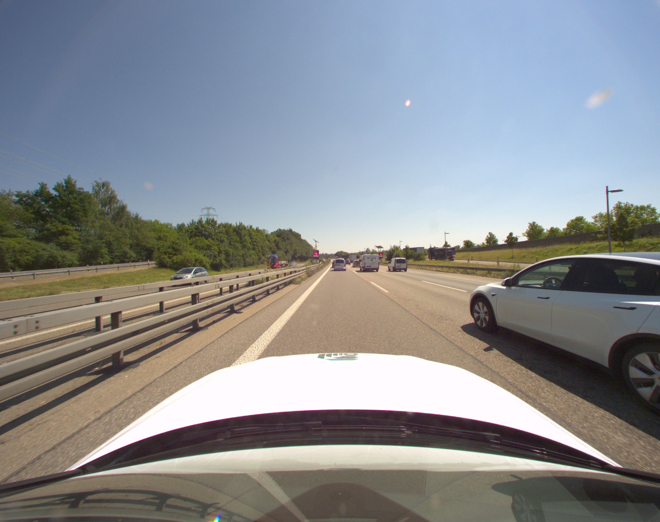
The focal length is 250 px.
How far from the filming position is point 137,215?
6884 cm

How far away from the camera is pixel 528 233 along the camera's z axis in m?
55.8

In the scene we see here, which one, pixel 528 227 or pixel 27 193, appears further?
pixel 528 227

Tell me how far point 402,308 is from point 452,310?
141 cm

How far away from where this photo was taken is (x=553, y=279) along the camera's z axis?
3.80 meters

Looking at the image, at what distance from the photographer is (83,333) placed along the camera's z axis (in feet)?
18.9

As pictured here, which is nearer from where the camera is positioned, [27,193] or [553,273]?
[553,273]

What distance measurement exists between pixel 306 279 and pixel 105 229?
181ft

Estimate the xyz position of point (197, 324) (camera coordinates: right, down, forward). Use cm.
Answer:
(-314, 147, 567)

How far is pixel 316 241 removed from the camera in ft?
186

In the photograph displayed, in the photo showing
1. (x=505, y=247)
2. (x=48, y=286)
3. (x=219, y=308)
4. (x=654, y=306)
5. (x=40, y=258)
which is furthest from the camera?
(x=505, y=247)

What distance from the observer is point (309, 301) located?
9.24m

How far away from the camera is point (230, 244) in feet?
214

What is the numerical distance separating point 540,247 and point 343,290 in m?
51.9

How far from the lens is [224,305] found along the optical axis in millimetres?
6379

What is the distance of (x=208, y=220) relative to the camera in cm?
6327

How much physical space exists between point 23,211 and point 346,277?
54.8 m

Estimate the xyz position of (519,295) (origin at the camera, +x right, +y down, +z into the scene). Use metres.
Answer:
(3.17, 0.60, 4.24)

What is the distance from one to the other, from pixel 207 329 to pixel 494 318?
612 centimetres

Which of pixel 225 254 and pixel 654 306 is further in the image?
pixel 225 254

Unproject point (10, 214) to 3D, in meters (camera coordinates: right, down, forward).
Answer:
(-49.63, -6.84, 37.79)

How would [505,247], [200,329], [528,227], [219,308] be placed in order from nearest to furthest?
[200,329]
[219,308]
[528,227]
[505,247]

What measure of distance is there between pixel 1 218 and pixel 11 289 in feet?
87.7
